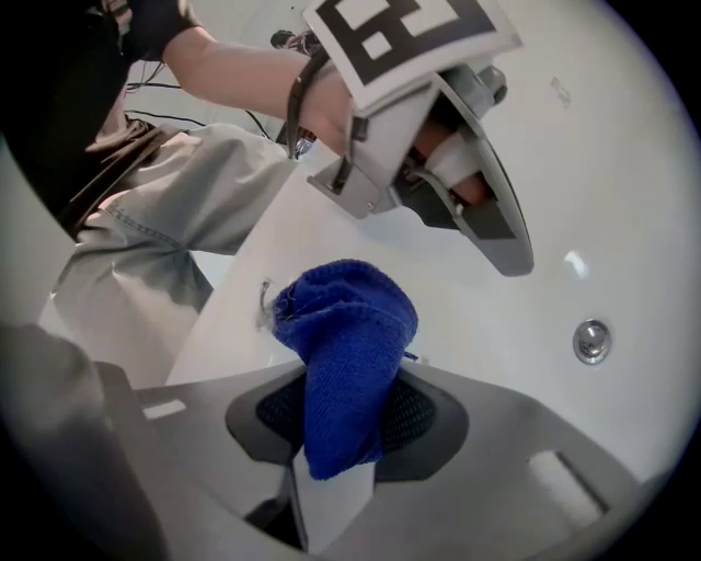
Input: From the camera, how far is the bunched blue cloth @ <352, 319>? Answer in mm. Leave out the unit.
Output: 74
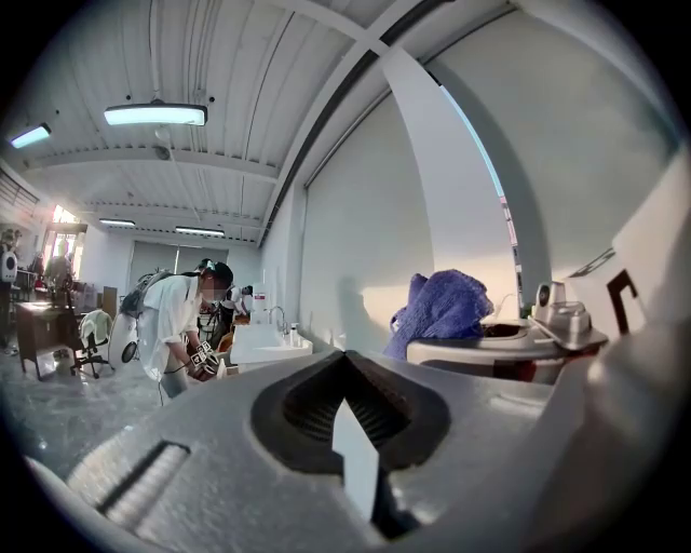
Input: From the camera, how far is the surface at <374, 166>? Answer in mm. Leave out the unit.
Output: 1148
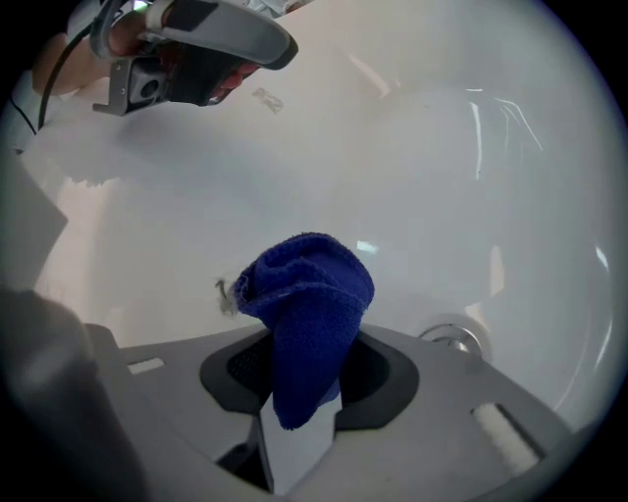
Input: From the camera, how far is the cloth @ <306, 308>? Answer in mm. Leave out the unit.
Output: 66
